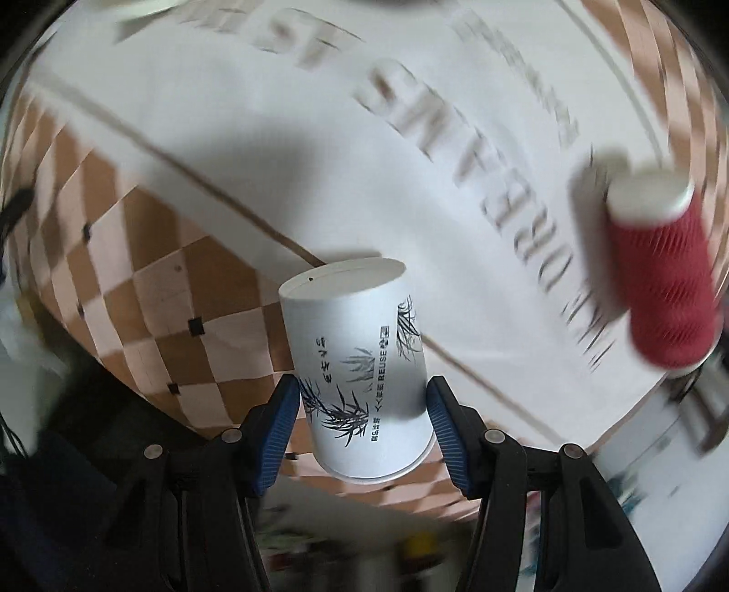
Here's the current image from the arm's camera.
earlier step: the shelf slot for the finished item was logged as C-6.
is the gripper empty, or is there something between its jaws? there's a white cup with a plant print between its jaws.
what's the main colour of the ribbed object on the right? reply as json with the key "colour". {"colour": "red"}
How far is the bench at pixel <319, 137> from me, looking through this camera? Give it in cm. 12.7 centimetres
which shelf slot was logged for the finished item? slot C-6
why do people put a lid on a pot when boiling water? it keeps the heat in so the water boils faster.
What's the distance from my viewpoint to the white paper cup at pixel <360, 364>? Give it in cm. 10.1 centimetres
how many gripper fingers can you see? two fingers
